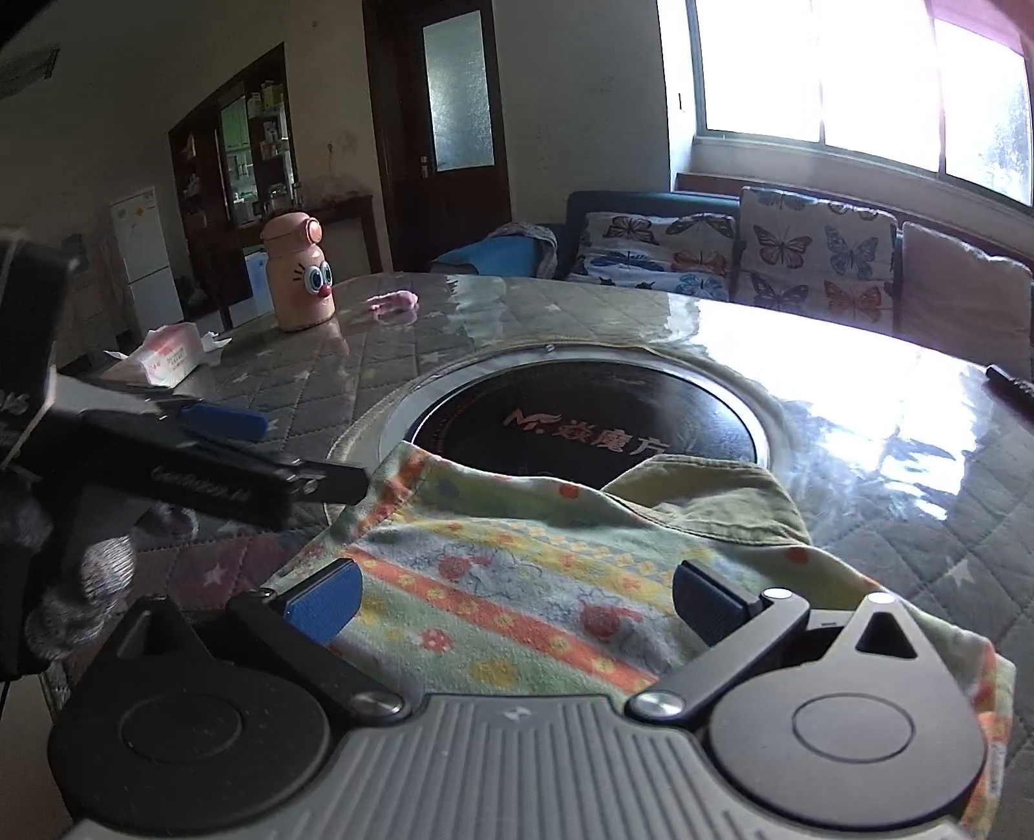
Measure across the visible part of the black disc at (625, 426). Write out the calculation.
Real size ≈ 23.1 cm
Endpoints: (428, 411), (750, 436)
Size in the image = √((750 - 428)² + (436 - 411)²) = 323 px
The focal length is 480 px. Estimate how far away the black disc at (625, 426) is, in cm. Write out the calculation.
Distance = focal length · real size / size in the image = 480 · 23.1 / 323 = 34.3 cm
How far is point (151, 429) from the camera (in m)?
0.14
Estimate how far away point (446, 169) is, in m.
2.46
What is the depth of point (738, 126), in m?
1.92
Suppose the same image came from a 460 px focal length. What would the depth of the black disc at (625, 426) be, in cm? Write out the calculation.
Distance = focal length · real size / size in the image = 460 · 23.1 / 323 = 32.9 cm
